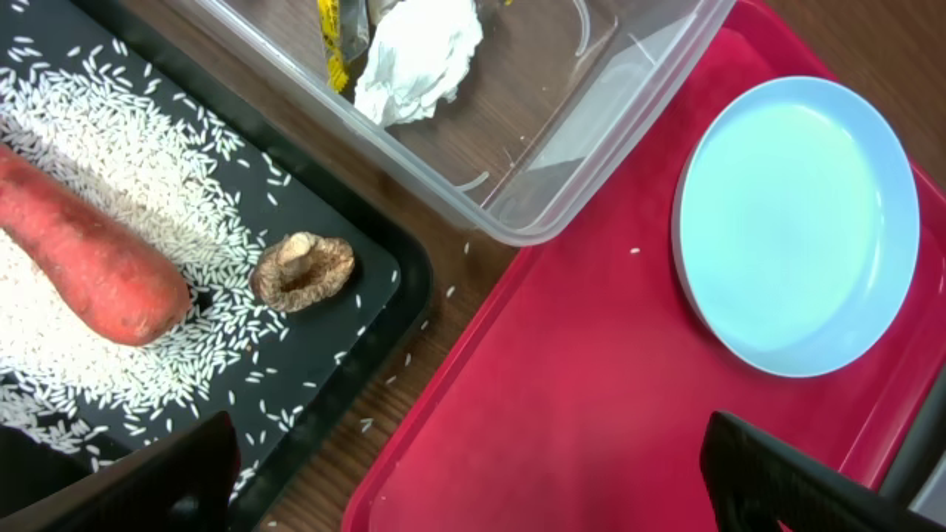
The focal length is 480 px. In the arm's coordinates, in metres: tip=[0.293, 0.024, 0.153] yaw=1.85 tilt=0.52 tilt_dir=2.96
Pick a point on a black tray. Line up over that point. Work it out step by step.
Black tray: at (322, 209)
Going straight down, the gripper lands at: (397, 333)
Offset right in the picture ≈ -0.037 m
Offset up in the picture ≈ 0.063 m
Picture right, in the arm's axes = (cos(yaw), sin(yaw)) = (cos(1.85), sin(1.85)) = (-0.276, 0.961)
Picture up, in the arm's axes = (-sin(yaw), cos(yaw)) = (-0.961, -0.276)
Move = offset right × picture right + offset up × picture up = -0.037 × (-0.276, 0.961) + 0.063 × (-0.961, -0.276) = (-0.050, -0.053) m
New position = tip + move = (0.293, 0.024) + (-0.050, -0.053) = (0.243, -0.029) m
Length of the move = √((-0.050)² + (-0.053)²) = 0.073 m
Lined up to begin with (within 0.02 m)? 0.073 ≥ 0.02, so no
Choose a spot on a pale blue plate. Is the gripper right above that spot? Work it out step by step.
Pale blue plate: at (795, 213)
Going straight down, the gripper lands at: (397, 333)
Offset right in the picture ≈ 0.261 m
Offset up in the picture ≈ 0.072 m
Picture right, in the arm's axes = (cos(yaw), sin(yaw)) = (cos(1.85), sin(1.85)) = (-0.276, 0.961)
Picture up, in the arm's axes = (-sin(yaw), cos(yaw)) = (-0.961, -0.276)
Move = offset right × picture right + offset up × picture up = 0.261 × (-0.276, 0.961) + 0.072 × (-0.961, -0.276) = (-0.141, 0.231) m
New position = tip + move = (0.293, 0.024) + (-0.141, 0.231) = (0.152, 0.255) m
Length of the move = √((-0.141)² + 0.231²) = 0.271 m
Lined up (within 0.02 m)? 0.271 ≥ 0.02, so no
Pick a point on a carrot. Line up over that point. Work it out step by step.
Carrot: at (120, 285)
Going straight down, the gripper lands at: (397, 333)
Offset right in the picture ≈ -0.111 m
Offset up in the picture ≈ 0.026 m
Picture right, in the arm's axes = (cos(yaw), sin(yaw)) = (cos(1.85), sin(1.85)) = (-0.276, 0.961)
Picture up, in the arm's axes = (-sin(yaw), cos(yaw)) = (-0.961, -0.276)
Move = offset right × picture right + offset up × picture up = -0.111 × (-0.276, 0.961) + 0.026 × (-0.961, -0.276) = (0.006, -0.114) m
New position = tip + move = (0.293, 0.024) + (0.006, -0.114) = (0.299, -0.090) m
Length of the move = √(0.006² + (-0.114)²) = 0.114 m
Lined up to begin with (within 0.02 m)? 0.114 ≥ 0.02, so no
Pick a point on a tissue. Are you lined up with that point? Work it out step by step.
Tissue: at (429, 36)
Going straight down, the gripper lands at: (397, 333)
Offset right in the picture ≈ 0.012 m
Offset up in the picture ≈ 0.142 m
Picture right, in the arm's axes = (cos(yaw), sin(yaw)) = (cos(1.85), sin(1.85)) = (-0.276, 0.961)
Picture up, in the arm's axes = (-sin(yaw), cos(yaw)) = (-0.961, -0.276)
Move = offset right × picture right + offset up × picture up = 0.012 × (-0.276, 0.961) + 0.142 × (-0.961, -0.276) = (-0.140, -0.028) m
New position = tip + move = (0.293, 0.024) + (-0.140, -0.028) = (0.153, -0.004) m
Length of the move = √((-0.140)² + (-0.028)²) = 0.143 m
Lined up (within 0.02 m)? 0.143 ≥ 0.02, so no
